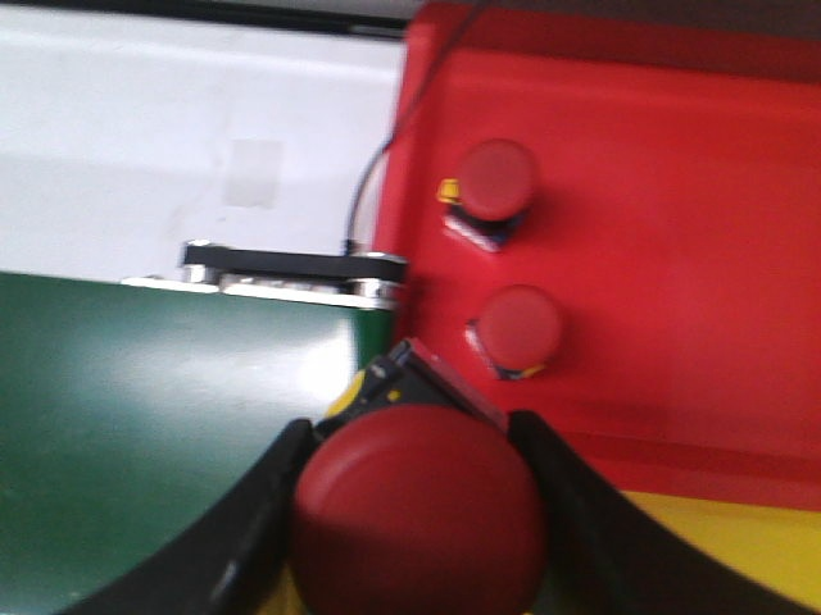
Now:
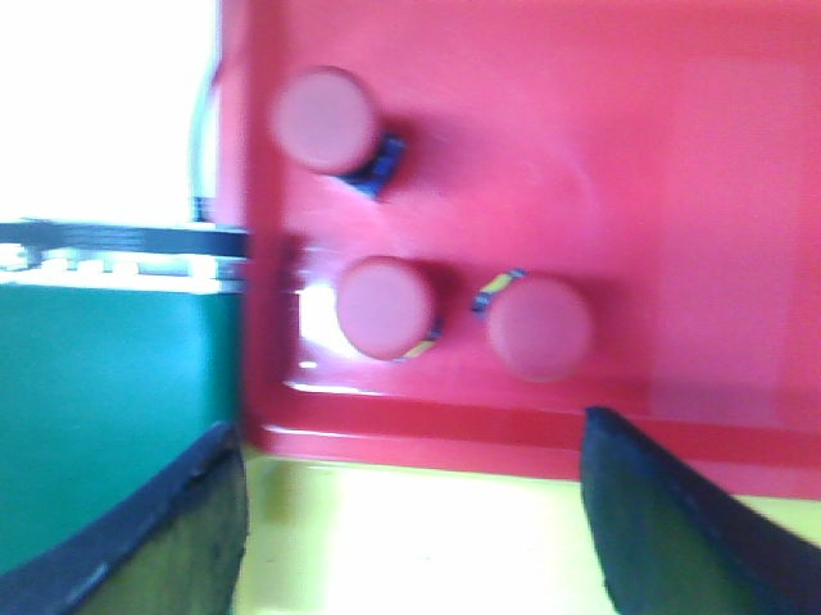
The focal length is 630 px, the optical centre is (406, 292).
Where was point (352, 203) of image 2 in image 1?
[473, 253]
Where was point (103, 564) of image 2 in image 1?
on the gripper
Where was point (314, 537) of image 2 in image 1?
hidden
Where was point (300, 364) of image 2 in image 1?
hidden
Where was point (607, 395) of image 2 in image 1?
[688, 422]
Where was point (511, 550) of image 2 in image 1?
hidden
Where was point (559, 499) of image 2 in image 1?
hidden
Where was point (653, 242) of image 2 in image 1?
[726, 293]
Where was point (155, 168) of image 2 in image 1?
[307, 213]
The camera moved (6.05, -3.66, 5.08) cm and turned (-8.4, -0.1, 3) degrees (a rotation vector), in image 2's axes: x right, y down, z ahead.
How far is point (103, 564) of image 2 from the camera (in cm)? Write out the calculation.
In image 1: it moves with the camera, so can't triangulate
Estimated depth ≈ 7.1 cm
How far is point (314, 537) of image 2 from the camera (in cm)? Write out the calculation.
In image 1: hidden, so can't triangulate
Estimated depth ≈ 30.7 cm
